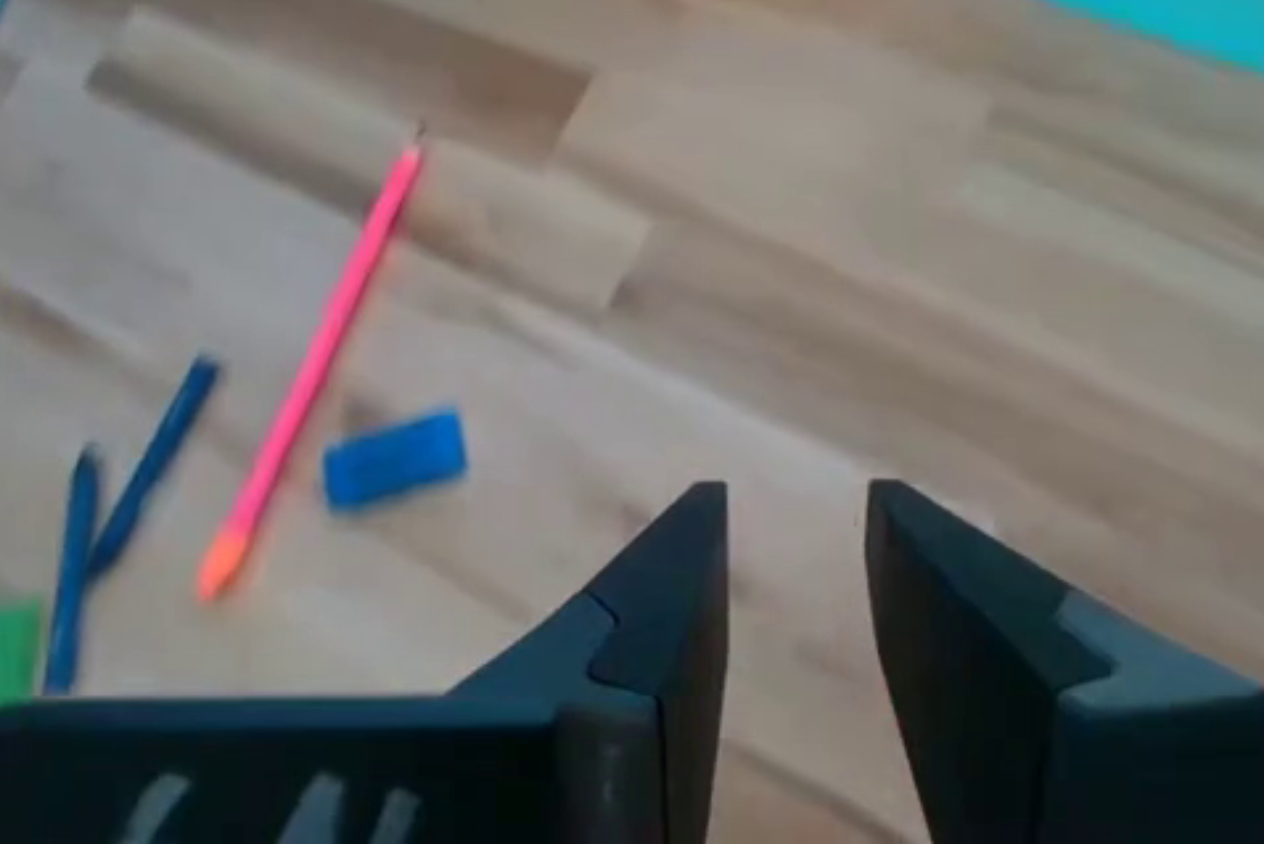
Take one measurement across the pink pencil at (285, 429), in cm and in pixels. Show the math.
Real size ~ 18.0 cm
Opposite edges: (205, 599), (421, 148)
Apparent size = sqrt((421 - 205)**2 + (599 - 148)**2) = 500 px
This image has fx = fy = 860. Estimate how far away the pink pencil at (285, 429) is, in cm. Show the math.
Depth = focal length * real size / apparent size = 860 * 18.0 / 500 = 31.0 cm
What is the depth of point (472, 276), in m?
0.309
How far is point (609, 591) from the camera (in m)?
0.075
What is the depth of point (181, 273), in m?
0.339
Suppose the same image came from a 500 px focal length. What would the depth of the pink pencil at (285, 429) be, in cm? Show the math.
Depth = focal length * real size / apparent size = 500 * 18.0 / 500 = 18.0 cm
